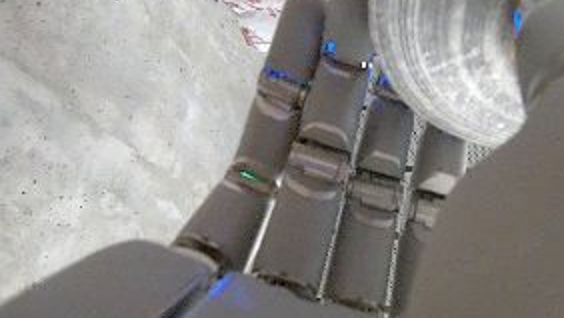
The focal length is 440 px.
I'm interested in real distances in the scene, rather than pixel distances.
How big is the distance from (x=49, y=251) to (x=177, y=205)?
26.0 cm

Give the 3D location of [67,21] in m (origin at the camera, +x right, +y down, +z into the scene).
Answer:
(-0.274, -0.165, 0.688)

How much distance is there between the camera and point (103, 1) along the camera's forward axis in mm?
741

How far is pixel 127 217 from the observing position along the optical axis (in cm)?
78.1

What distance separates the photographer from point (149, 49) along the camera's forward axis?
0.824 meters

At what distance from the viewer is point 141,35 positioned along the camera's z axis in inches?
31.84

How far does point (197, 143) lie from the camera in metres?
0.946

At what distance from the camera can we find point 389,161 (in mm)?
130

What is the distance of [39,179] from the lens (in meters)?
0.647

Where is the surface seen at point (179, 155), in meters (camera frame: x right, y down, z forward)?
(-0.180, -0.003, 0.894)

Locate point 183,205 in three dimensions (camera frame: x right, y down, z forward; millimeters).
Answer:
(-177, 85, 904)

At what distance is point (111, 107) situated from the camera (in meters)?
0.752

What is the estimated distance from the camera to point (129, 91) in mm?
786

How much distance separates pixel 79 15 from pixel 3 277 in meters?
0.332

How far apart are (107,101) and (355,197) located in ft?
2.230

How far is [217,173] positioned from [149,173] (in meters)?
0.203
